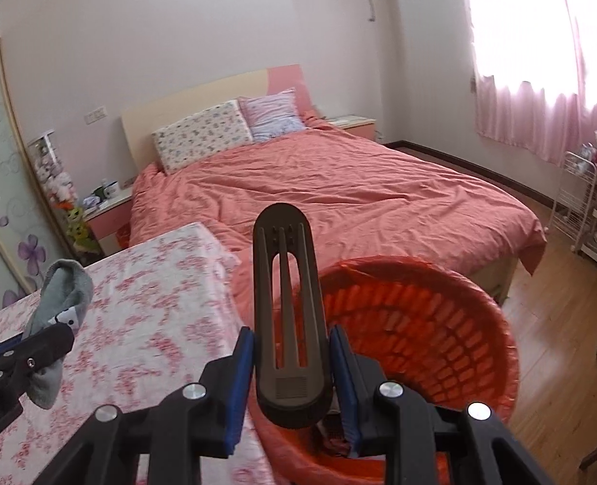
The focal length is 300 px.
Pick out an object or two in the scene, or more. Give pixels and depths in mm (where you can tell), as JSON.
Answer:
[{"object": "salmon cover", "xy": [343, 190], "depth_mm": 1155}, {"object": "red plastic basket", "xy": [430, 316], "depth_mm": 357}, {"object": "wire shelf", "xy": [585, 210]}]

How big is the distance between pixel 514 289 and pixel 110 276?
1574 millimetres

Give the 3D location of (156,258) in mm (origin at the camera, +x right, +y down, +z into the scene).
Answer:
(-240, 23, 459)

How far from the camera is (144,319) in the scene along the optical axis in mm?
334

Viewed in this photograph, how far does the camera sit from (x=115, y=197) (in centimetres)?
187.7

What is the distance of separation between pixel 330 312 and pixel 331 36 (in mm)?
2755

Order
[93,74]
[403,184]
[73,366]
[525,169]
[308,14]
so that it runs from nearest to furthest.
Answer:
[73,366], [403,184], [93,74], [525,169], [308,14]

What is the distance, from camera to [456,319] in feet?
1.064

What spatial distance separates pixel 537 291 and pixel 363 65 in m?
2.490

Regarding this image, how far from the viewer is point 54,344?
114mm

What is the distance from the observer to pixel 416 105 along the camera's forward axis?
8.595 ft

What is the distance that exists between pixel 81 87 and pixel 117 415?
2554 mm

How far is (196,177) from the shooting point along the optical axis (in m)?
1.668

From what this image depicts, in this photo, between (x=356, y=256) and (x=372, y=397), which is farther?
(x=356, y=256)

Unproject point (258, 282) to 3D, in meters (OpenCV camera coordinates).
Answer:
(-0.018, 0.018, 0.130)

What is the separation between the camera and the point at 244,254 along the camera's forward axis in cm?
86.6

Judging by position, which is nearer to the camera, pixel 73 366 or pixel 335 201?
pixel 73 366

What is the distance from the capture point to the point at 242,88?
2092mm
